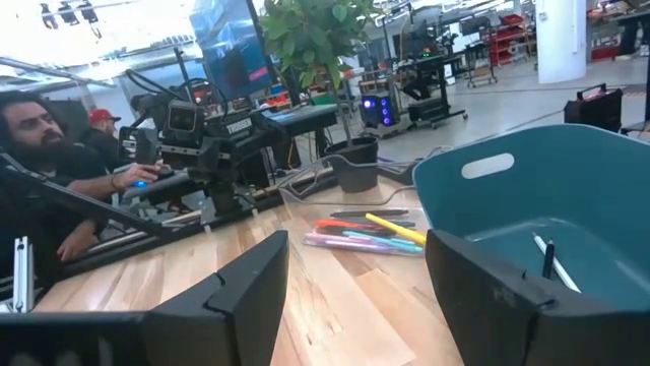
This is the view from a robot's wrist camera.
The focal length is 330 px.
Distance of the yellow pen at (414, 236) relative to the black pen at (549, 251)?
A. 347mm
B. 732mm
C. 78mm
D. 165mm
D
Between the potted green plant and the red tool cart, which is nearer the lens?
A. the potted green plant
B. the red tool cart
A
